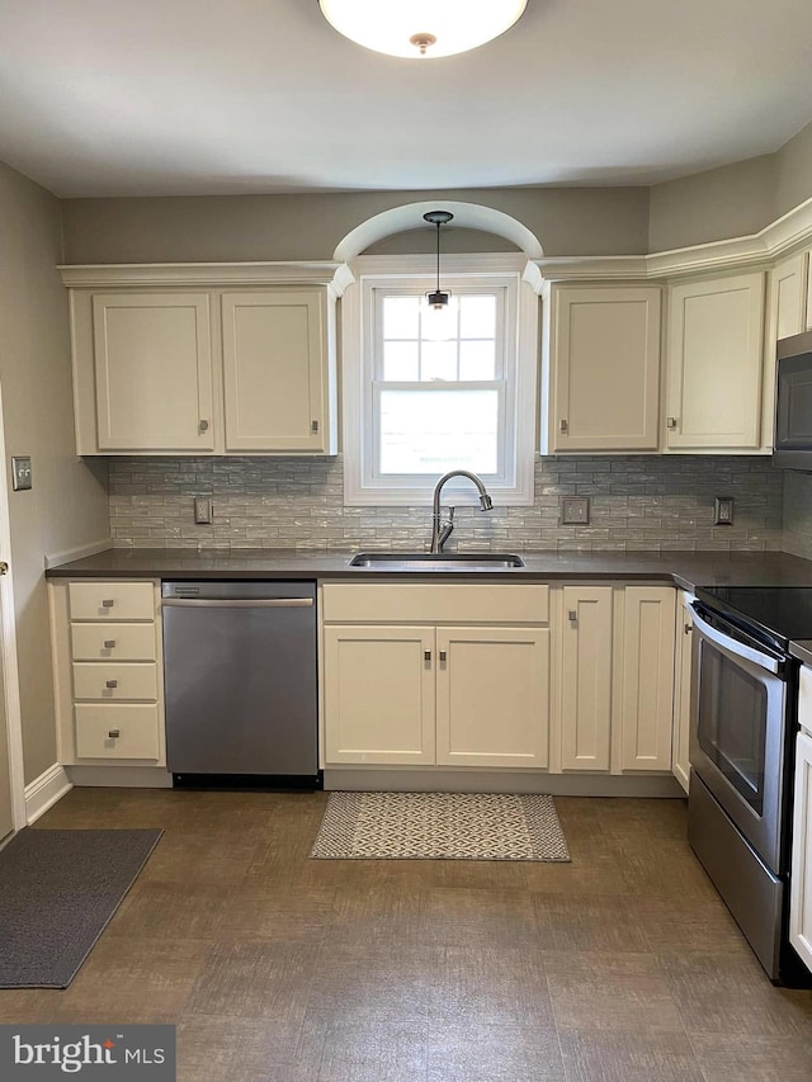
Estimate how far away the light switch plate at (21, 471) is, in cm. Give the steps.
Edge pixels: (21, 456), (22, 491)
True size ≈ 13.1 cm
Apparent size = √((22 - 21)² + (491 - 456)²) = 35 px
Focal length ≈ 790 px
Depth = focal length × true size / apparent size = 790 × 13.1 / 35 = 295.7 cm
